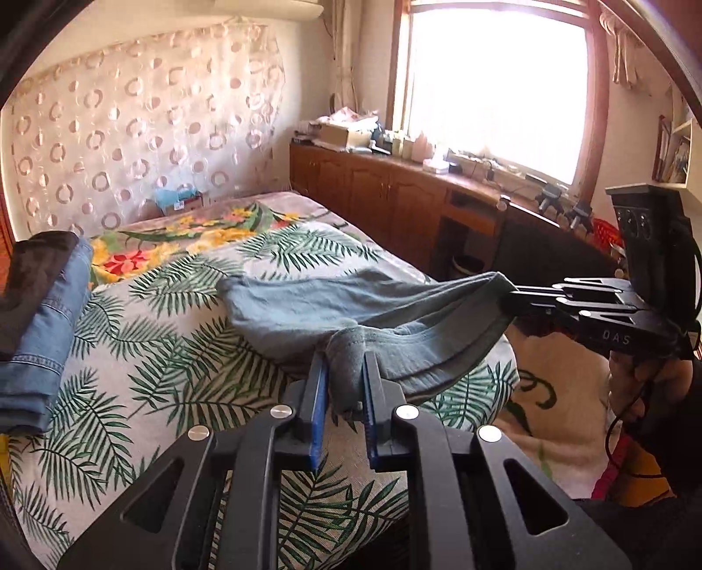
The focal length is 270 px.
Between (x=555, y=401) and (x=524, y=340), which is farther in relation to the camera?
(x=524, y=340)

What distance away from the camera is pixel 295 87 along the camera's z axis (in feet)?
5.679

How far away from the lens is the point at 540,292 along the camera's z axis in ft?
0.546

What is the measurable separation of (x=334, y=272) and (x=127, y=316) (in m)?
0.324

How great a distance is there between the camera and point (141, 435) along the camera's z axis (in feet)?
0.577

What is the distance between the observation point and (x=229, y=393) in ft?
0.766

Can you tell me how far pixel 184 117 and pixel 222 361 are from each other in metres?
2.001

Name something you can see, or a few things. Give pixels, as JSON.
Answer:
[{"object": "blue-grey pants", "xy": [351, 307]}]

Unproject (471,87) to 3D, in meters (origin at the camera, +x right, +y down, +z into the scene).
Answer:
(0.811, -1.328, 1.205)

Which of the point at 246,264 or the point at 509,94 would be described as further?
the point at 509,94

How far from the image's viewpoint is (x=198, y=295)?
0.345 metres

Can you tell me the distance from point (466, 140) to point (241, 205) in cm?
143.9

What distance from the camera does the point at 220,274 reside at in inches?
15.31

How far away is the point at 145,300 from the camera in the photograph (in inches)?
12.78

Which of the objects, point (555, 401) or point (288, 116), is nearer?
point (555, 401)

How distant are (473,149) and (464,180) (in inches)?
15.44

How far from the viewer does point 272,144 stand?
6.297 feet

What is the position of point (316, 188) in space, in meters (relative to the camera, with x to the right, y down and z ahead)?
(-0.221, -0.834, 1.991)
